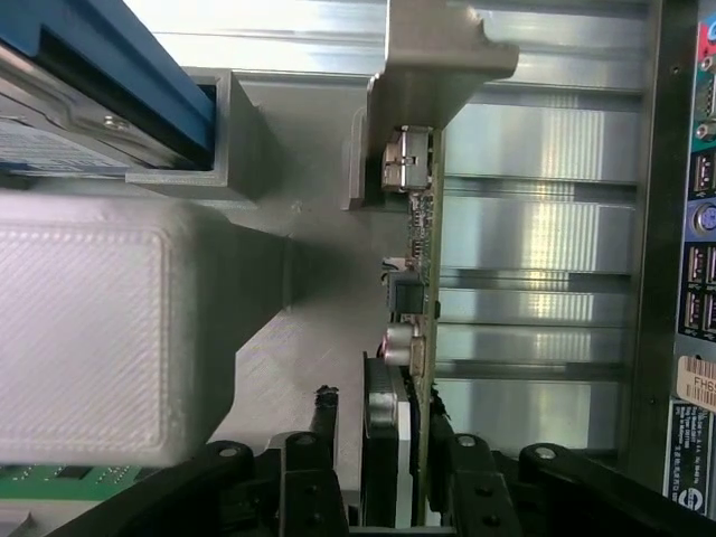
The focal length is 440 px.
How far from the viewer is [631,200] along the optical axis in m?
0.191

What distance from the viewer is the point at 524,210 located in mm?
191

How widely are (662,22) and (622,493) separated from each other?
7.09 inches

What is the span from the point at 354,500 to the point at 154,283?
0.170 metres

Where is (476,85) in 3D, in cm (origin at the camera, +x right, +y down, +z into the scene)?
(1.9, -3.0, 7.0)

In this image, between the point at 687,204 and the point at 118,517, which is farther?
the point at 687,204

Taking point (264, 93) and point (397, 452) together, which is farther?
point (264, 93)

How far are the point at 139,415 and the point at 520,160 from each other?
0.184 metres

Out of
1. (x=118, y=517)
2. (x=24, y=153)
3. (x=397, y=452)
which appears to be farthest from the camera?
(x=24, y=153)

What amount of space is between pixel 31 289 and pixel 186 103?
3.69 inches

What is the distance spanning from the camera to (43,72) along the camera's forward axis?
70 mm

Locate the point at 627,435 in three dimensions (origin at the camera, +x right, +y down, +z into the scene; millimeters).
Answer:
(115, 69, 186)

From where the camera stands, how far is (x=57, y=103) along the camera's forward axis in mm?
84

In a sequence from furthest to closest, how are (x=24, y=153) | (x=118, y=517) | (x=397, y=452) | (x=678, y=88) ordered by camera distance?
(x=678, y=88) > (x=24, y=153) > (x=397, y=452) > (x=118, y=517)

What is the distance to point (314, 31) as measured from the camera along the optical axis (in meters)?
0.185

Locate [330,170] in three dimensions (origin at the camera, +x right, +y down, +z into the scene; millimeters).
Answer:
(-11, -43, 183)

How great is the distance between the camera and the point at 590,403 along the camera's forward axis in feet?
0.640

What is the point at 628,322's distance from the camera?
0.188 m

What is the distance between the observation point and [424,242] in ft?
0.369

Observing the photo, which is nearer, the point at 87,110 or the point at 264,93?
the point at 87,110

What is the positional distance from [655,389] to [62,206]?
21.2cm

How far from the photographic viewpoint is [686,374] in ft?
0.562
